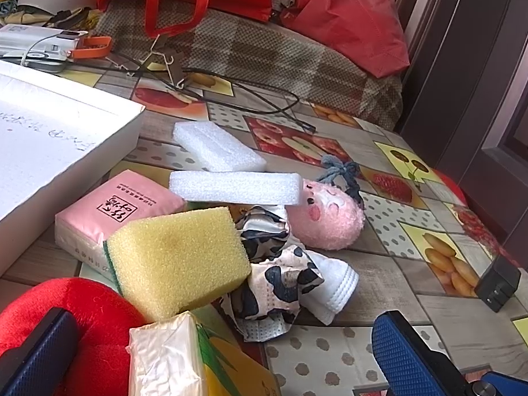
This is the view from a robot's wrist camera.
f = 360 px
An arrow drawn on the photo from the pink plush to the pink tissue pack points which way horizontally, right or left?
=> left
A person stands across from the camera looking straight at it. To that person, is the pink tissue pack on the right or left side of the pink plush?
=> right
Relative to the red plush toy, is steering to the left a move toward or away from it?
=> toward
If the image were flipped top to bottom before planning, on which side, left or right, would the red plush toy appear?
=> left
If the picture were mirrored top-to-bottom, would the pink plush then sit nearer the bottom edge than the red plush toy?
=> yes
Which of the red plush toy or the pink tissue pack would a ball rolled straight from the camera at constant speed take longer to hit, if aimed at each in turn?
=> the pink tissue pack
